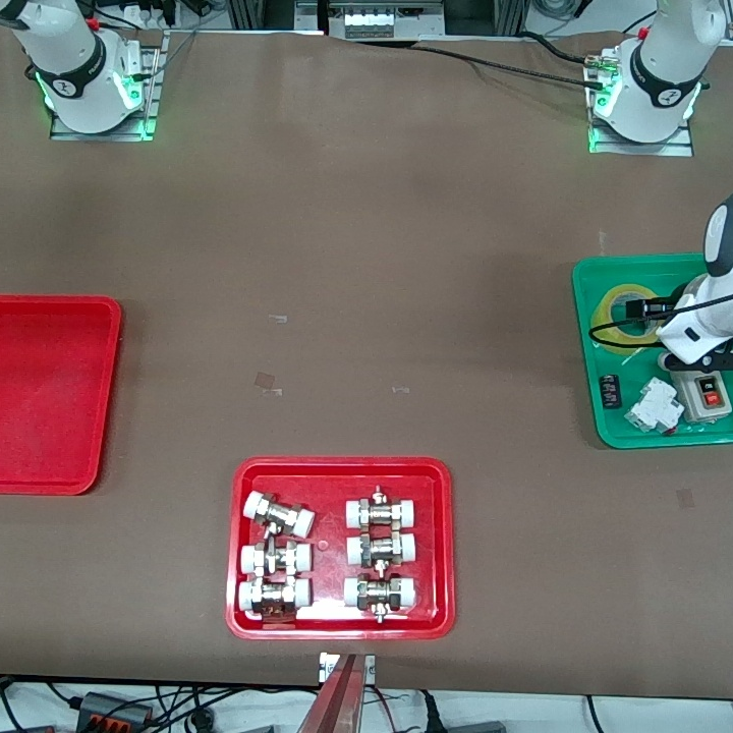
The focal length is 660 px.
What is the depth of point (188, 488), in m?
1.058
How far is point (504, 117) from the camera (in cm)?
128.3
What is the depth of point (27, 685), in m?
0.969
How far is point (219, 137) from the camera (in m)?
1.270
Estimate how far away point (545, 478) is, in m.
1.060
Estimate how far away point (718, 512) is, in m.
1.039
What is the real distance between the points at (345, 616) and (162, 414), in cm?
43.6
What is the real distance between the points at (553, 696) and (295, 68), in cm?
119.1
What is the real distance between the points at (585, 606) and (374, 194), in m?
0.780
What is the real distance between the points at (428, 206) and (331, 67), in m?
0.359
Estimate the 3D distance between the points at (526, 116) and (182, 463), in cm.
90.6
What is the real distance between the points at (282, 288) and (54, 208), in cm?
45.8
